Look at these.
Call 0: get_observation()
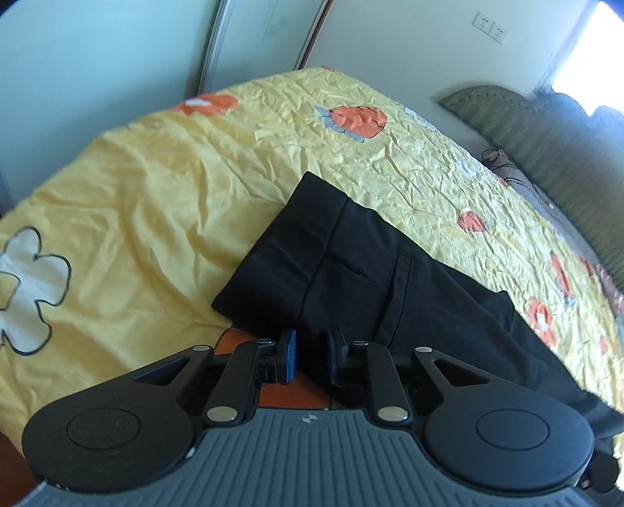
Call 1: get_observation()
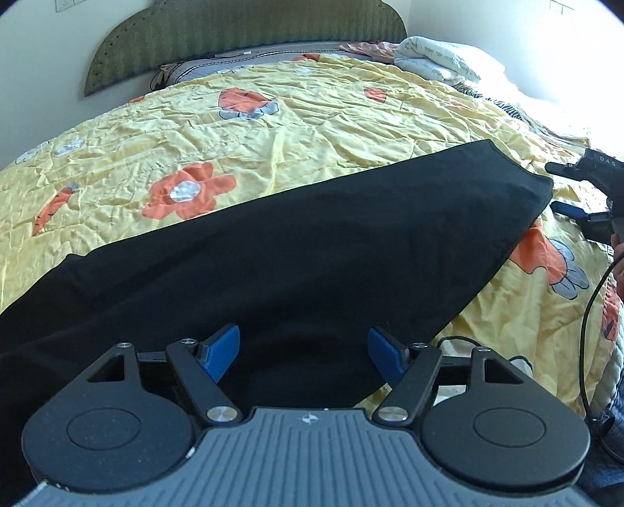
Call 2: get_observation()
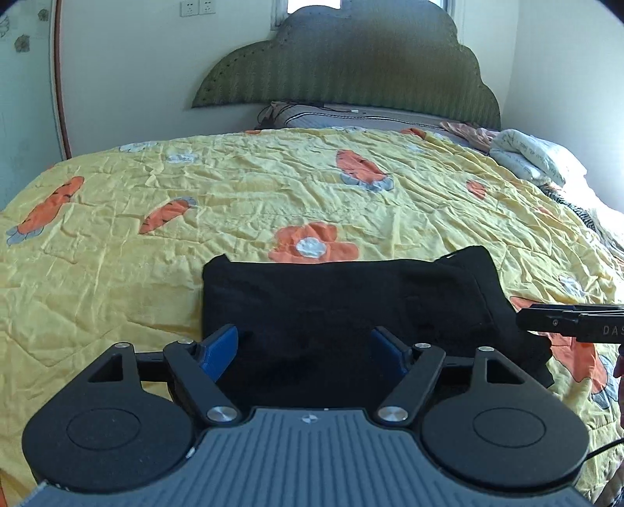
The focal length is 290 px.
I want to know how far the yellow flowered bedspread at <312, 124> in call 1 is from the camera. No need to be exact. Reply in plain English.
It's about 0.38 metres away.
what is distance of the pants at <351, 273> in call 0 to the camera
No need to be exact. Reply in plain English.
The camera is 0.22 metres from the pants at <351, 273> in call 0.
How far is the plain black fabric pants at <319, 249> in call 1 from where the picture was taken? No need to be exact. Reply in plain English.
Somewhere near 0.20 metres.
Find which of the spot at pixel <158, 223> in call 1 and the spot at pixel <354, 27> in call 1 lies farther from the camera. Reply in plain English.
The spot at pixel <354, 27> in call 1, it's more distant.
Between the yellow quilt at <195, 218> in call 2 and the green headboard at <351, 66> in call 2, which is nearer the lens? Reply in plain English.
The yellow quilt is nearer.
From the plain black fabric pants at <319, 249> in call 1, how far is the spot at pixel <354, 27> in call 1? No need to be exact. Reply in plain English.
Straight line: 1.97 metres.
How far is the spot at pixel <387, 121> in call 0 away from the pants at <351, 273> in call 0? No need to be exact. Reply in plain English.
About 0.45 metres apart.
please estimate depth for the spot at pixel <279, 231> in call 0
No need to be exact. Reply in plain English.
Looks like 0.23 metres.
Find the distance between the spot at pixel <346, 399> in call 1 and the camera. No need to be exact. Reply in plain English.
It's roughly 0.14 metres from the lens.
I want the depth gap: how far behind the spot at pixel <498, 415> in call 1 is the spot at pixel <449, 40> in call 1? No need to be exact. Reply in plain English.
1.41 metres, approximately.
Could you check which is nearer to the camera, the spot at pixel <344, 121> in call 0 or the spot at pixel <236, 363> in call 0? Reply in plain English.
the spot at pixel <236, 363> in call 0
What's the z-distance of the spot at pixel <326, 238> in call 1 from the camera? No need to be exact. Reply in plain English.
Its depth is about 0.21 metres.
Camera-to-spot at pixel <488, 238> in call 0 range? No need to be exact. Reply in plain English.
Roughly 0.41 metres.
